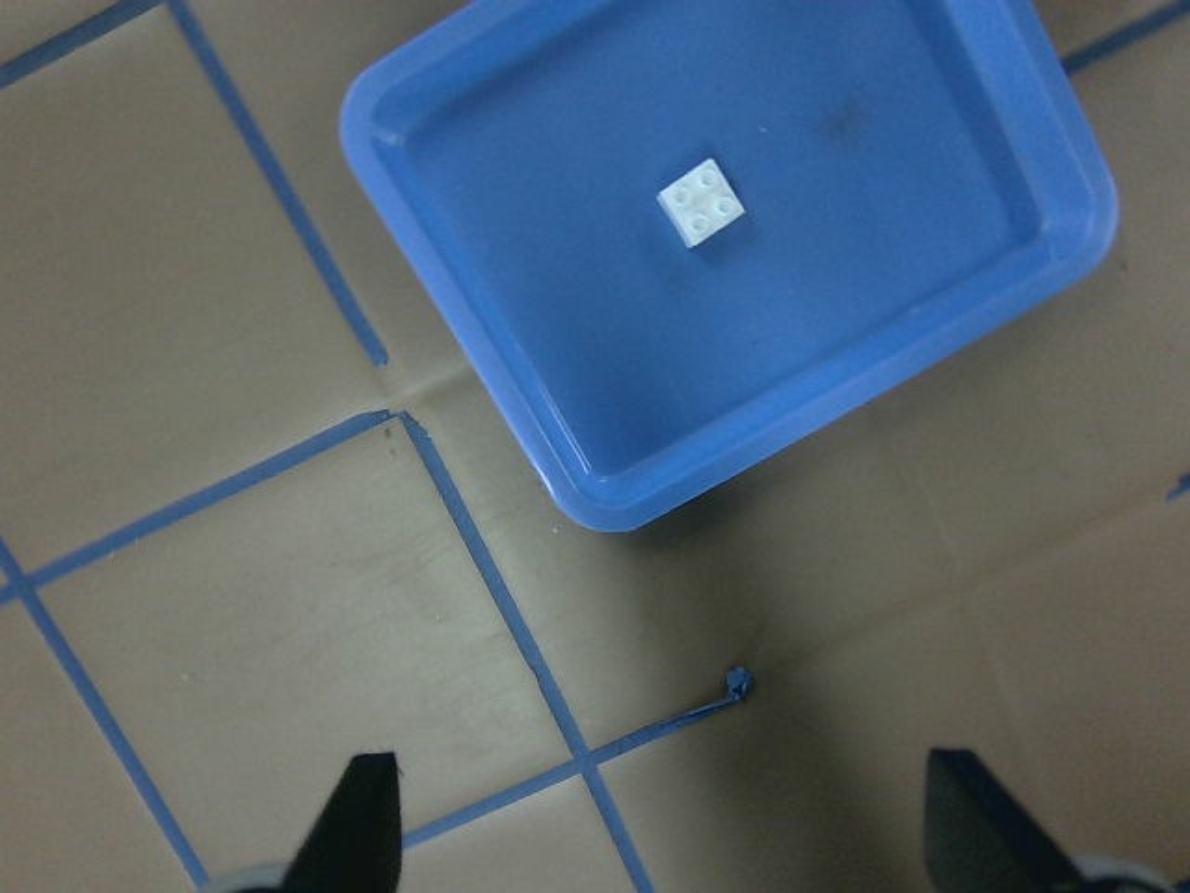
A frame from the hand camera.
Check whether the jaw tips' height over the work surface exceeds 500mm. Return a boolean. false
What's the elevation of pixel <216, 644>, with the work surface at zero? ~0mm
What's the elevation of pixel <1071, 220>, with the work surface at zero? ~23mm
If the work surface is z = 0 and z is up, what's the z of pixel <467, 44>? ~38mm
